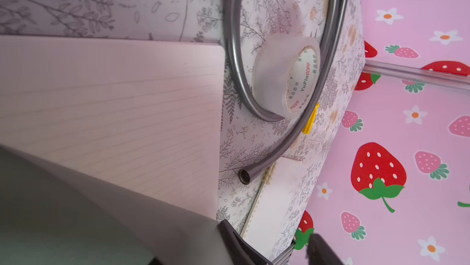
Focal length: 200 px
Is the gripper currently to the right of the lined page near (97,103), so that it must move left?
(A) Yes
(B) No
A
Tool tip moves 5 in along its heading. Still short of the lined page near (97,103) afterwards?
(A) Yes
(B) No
B
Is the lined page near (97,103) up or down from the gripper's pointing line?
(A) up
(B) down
A
